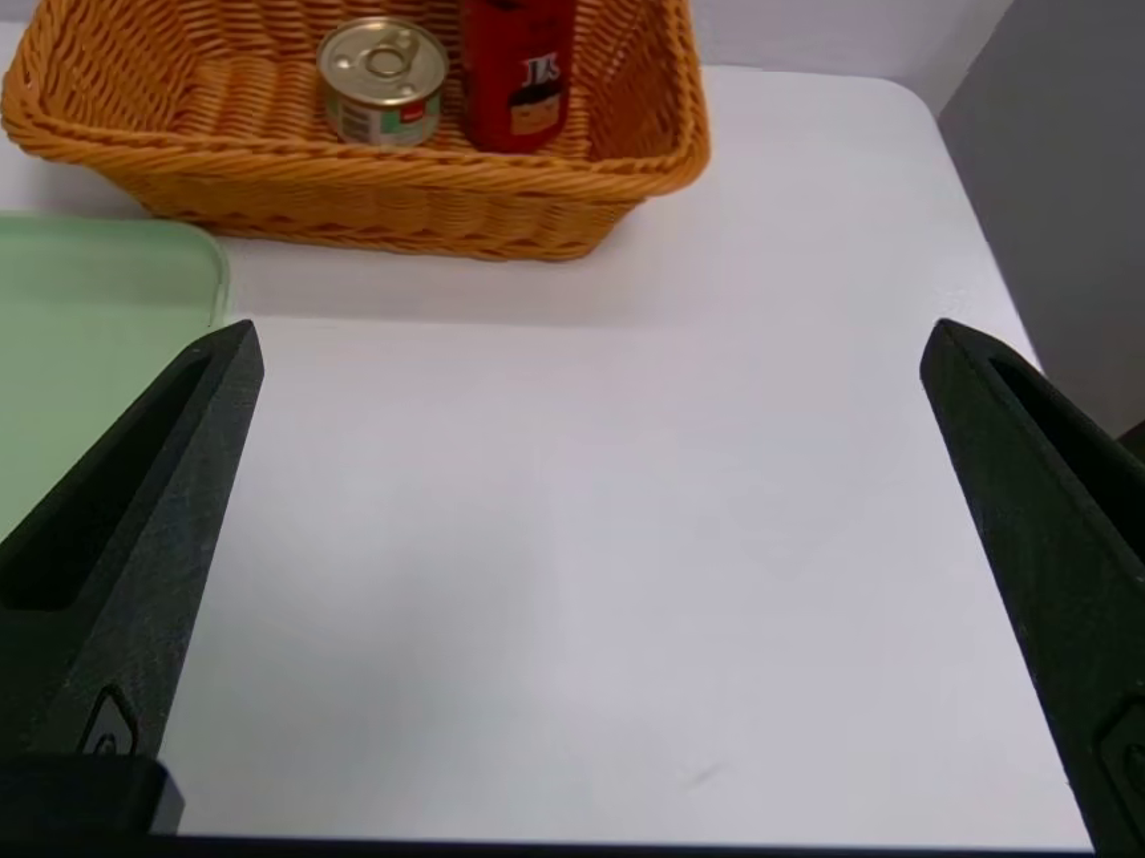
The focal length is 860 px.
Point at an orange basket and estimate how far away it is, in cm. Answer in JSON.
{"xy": [162, 79], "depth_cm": 45.1}
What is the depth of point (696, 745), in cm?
31.7
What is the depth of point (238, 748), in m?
0.301
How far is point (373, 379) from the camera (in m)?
0.393
